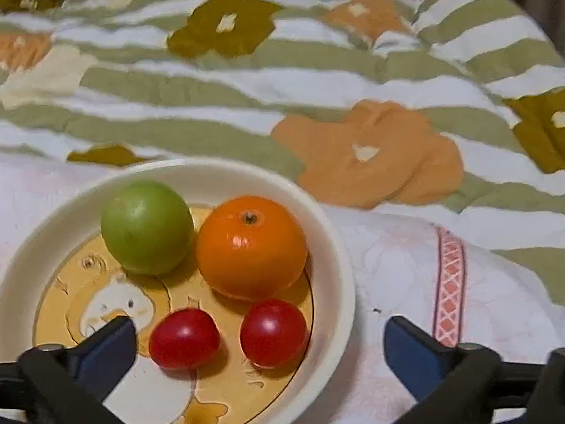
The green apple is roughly 2.1 inches across.
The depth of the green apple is 9.2 inches.
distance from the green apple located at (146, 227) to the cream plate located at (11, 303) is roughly 3.7 inches
